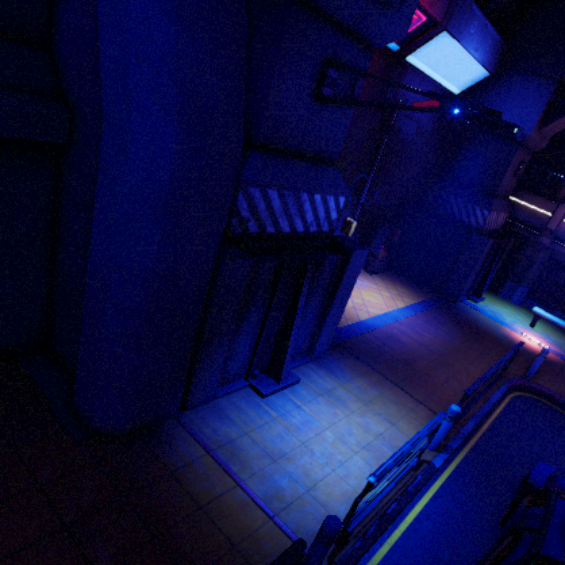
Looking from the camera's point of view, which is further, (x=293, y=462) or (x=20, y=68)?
(x=293, y=462)

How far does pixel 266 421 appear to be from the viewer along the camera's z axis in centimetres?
756

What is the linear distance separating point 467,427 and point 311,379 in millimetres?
3696

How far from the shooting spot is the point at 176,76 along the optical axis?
4.72 m

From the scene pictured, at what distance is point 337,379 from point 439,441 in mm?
2539

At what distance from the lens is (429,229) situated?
17229mm

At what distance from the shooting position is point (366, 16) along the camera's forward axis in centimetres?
689

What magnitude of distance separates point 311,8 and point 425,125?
10.9 metres

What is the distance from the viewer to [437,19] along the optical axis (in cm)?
1167

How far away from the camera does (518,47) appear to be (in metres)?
15.0

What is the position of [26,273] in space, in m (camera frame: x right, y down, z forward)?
(-3.79, -0.08, 6.98)

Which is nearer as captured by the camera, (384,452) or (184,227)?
(184,227)

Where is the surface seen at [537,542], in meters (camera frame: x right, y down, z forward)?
(3.11, 3.17, 4.70)

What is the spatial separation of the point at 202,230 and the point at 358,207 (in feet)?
30.9

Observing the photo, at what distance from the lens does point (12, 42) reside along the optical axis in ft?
19.7

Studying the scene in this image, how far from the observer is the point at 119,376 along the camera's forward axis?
19.7ft

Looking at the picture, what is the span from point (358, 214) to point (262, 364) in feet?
29.4

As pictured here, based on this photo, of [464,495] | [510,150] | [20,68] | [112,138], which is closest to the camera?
[112,138]

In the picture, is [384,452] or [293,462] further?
[384,452]

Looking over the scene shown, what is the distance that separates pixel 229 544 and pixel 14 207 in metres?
5.34

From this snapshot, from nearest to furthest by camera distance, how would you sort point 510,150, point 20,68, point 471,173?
point 20,68 → point 510,150 → point 471,173

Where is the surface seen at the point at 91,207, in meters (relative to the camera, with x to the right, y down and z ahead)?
(-2.49, -0.95, 6.18)

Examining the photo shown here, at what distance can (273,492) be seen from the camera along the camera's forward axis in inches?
244
